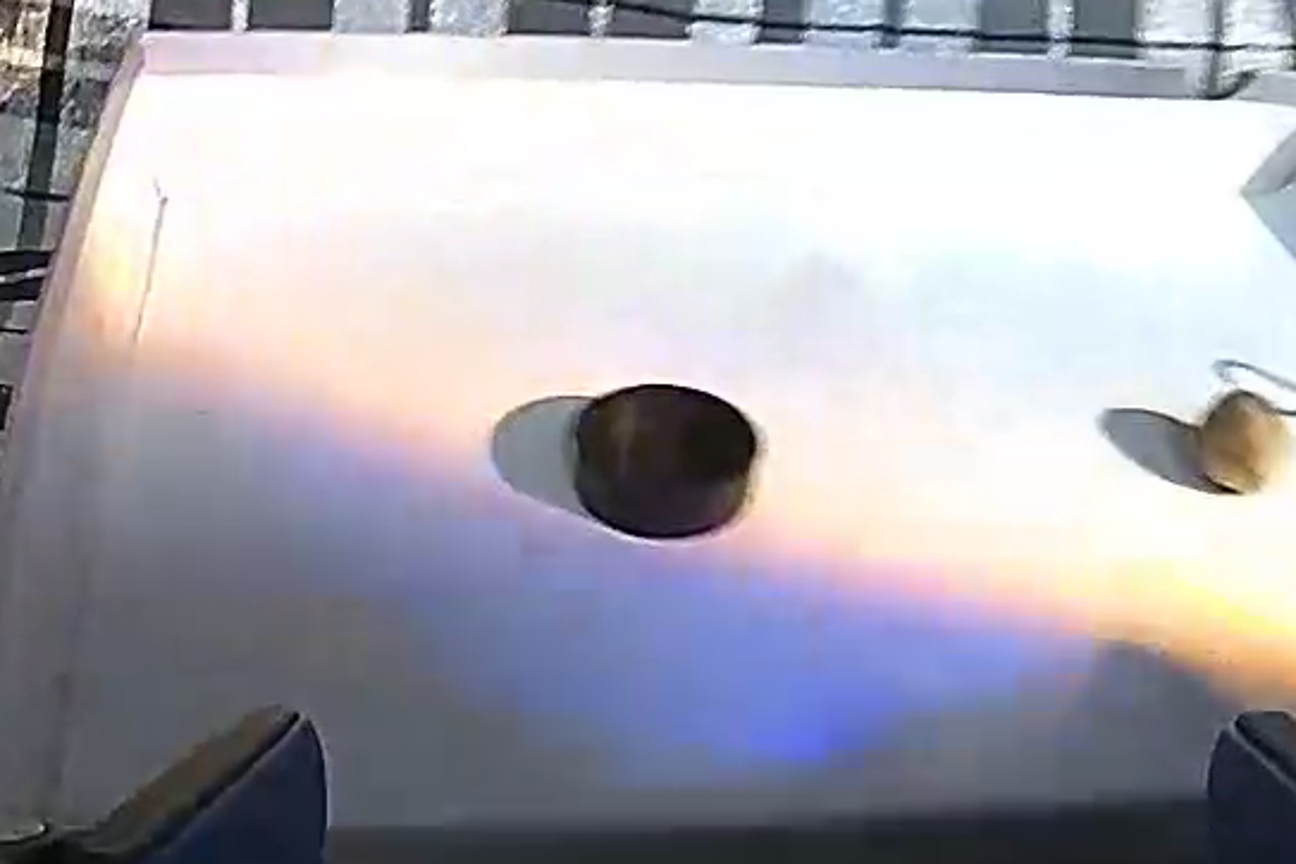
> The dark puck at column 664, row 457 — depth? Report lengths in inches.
12.4
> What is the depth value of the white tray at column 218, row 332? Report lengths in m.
0.336
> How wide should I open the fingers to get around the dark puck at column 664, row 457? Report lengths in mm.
32
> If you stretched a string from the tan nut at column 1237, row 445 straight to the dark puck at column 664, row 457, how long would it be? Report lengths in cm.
11.2
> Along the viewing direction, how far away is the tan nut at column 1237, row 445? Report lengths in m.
0.339
